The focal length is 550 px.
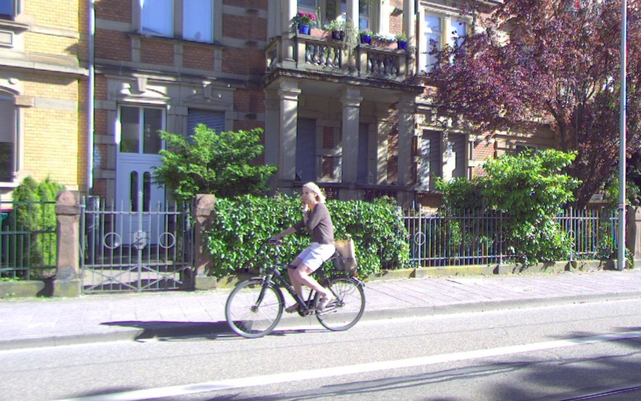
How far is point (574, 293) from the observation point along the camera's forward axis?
9367mm

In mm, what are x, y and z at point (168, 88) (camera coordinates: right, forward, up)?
(-3930, 15503, 2849)

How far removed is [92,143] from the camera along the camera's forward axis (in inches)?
587

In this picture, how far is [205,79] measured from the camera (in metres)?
15.7

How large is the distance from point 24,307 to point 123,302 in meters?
1.24

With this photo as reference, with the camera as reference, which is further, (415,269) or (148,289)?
(415,269)

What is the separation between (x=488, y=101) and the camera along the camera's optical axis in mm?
11931

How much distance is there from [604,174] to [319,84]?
8.11m

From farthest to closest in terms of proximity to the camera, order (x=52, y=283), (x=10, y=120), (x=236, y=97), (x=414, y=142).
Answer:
(x=414, y=142) → (x=236, y=97) → (x=10, y=120) → (x=52, y=283)

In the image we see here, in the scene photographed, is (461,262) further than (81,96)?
No

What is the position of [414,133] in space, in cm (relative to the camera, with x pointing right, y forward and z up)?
(308, 1788, 210)

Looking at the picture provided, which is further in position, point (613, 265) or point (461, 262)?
point (613, 265)

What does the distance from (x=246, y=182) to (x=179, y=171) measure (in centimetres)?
134

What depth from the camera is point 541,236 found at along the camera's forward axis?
40.0 ft

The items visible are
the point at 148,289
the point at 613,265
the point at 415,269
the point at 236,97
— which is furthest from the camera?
the point at 236,97

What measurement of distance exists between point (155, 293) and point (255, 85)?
8.02 m

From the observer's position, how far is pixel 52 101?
14.5 metres

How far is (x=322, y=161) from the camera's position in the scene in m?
16.8

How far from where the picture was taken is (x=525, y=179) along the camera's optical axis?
1135cm

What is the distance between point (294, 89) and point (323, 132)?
2584mm

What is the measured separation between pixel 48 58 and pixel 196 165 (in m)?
5.15

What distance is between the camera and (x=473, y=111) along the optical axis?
39.5 ft

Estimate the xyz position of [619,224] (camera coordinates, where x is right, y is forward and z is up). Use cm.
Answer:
(743, 1283, -55)
